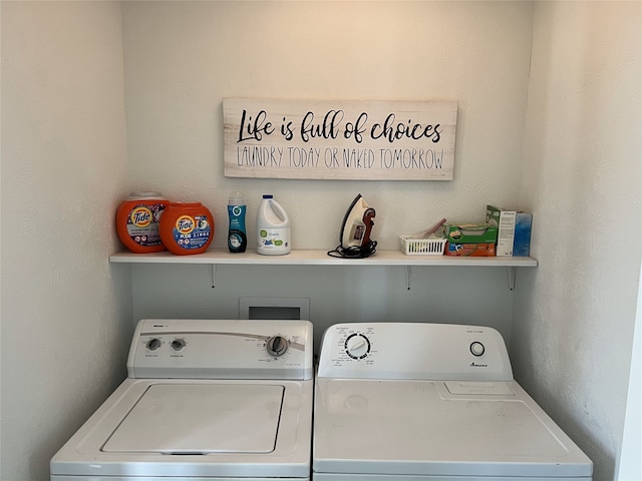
Input: Give me the depth of the gray clothing iron. Round it.
Output: Approx. 2.9 m
Input: The white bleach bottle with blue cap near (272, 228) is how far from the camera? Round it.
Output: Approx. 2.9 m
Input: Find the depth of the orange tide pods container near (140, 221). Round it.
Output: Approx. 2.9 m
Input: From where this photo was taken, how far away is pixel (386, 369)? Round it.
Output: Approx. 2.9 m
Input: Tell me how far into the scene pixel (135, 363) sits, measured from the camera. Round it.
Output: Approx. 2.9 m
Input: Pixel (213, 312) is how far from the camera? Round it.
Output: Approx. 3.1 m
Input: Range to pixel (268, 336)? Round it.
Output: Approx. 2.9 m
